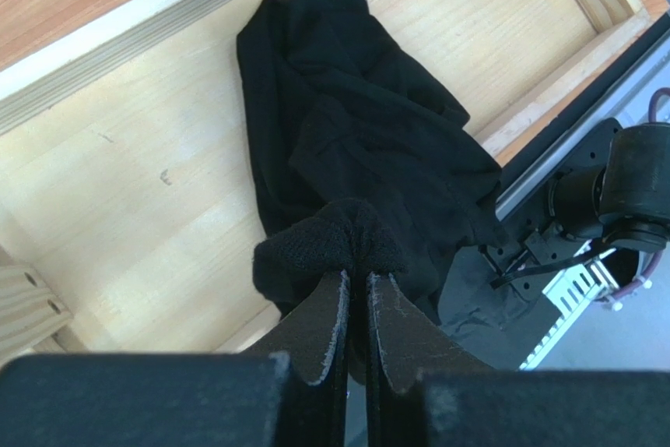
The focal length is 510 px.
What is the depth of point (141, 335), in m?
0.351
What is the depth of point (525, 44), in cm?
47.6
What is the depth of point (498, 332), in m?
0.437
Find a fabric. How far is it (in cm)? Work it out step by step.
Location: (356, 120)
Edges: (245, 26), (447, 269)
Size in the image = √((447 − 245)² + (269 − 26)²) = 316 px
Actual size ≈ 23.1 cm
Depth = focal length × actual size ÷ size in the image = 510 × 23.1 ÷ 316 = 37.3 cm
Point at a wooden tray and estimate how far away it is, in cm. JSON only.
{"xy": [69, 173], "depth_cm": 34.6}
